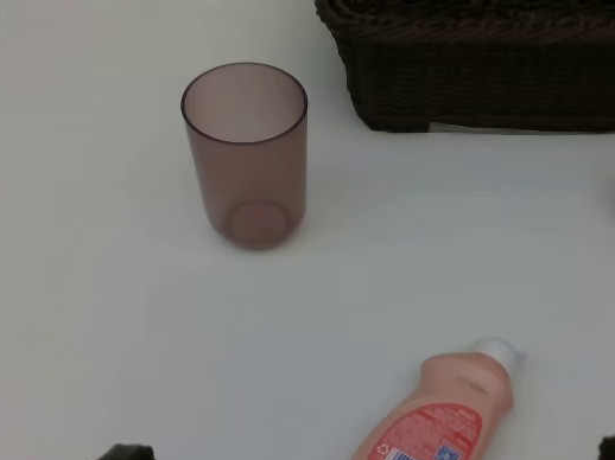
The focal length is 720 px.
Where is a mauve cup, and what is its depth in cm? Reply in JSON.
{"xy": [245, 109], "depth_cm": 43.7}
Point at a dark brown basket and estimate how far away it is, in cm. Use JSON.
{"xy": [593, 65], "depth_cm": 47.3}
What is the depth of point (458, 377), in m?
0.38
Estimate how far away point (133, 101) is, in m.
0.54
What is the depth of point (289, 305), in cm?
44.2
